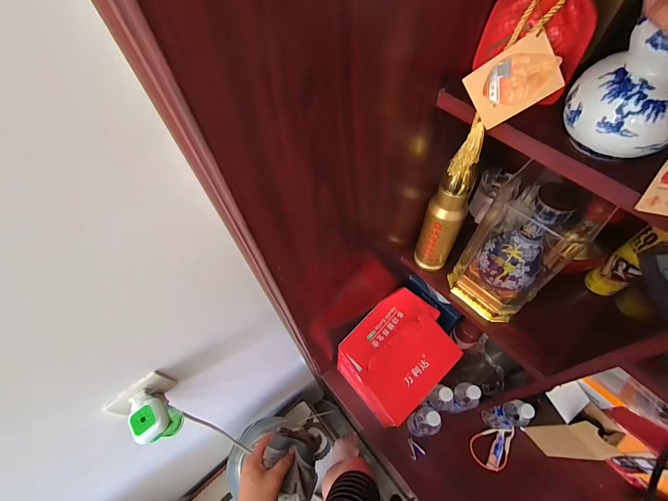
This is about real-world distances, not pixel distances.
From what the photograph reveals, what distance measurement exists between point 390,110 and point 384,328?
22.92 inches

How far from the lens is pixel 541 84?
0.329 metres

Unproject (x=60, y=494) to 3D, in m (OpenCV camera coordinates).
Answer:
(-0.458, 0.410, 0.517)

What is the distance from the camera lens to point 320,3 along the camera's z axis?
232 millimetres

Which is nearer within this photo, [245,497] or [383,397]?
[245,497]

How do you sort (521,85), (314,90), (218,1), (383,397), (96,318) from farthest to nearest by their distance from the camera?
1. (383,397)
2. (96,318)
3. (521,85)
4. (314,90)
5. (218,1)

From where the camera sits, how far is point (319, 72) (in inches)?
10.73

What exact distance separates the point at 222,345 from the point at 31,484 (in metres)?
0.319

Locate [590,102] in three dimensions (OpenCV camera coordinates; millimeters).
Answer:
(240, -138, 294)

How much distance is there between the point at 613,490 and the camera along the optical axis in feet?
2.592

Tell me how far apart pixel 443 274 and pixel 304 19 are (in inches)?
23.66

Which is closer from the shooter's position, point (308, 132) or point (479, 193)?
point (308, 132)

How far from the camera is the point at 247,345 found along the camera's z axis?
687 mm

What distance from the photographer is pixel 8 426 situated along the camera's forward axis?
0.374 m

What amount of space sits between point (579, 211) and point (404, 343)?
455mm

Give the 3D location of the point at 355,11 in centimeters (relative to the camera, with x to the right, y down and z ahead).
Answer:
(1.7, -19.0, 25.4)

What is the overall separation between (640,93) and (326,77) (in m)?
0.271

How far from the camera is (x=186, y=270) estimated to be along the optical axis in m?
0.483

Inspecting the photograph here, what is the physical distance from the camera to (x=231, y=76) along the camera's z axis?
0.744 feet

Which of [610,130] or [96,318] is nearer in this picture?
[610,130]

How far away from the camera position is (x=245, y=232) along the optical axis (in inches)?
14.03

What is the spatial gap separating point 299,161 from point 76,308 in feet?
1.001

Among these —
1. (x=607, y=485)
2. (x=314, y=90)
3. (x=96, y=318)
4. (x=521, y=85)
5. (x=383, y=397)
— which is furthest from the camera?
(x=607, y=485)
